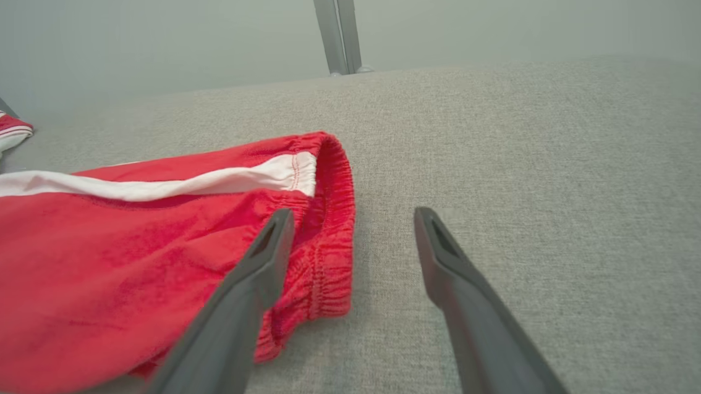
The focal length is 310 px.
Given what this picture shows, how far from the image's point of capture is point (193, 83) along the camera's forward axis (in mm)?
627

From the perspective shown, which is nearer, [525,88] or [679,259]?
[679,259]

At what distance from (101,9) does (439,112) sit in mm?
666

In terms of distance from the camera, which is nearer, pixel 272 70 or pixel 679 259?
pixel 679 259

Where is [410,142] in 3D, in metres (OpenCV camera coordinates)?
(0.043, -0.039, 0.218)

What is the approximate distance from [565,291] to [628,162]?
107mm

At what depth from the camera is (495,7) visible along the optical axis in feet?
1.593

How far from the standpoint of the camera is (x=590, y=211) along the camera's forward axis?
16.2 cm

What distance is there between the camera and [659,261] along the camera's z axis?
140 mm

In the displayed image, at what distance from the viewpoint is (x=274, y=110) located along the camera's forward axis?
0.926 feet

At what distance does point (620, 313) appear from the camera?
0.128m

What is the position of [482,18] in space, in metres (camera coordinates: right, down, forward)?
(0.221, -0.299, 0.502)

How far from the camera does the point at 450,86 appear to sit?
0.889 feet

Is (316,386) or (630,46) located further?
(630,46)

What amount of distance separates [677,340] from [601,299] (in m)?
0.029

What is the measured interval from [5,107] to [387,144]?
1038mm

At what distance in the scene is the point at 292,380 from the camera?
5.09 inches
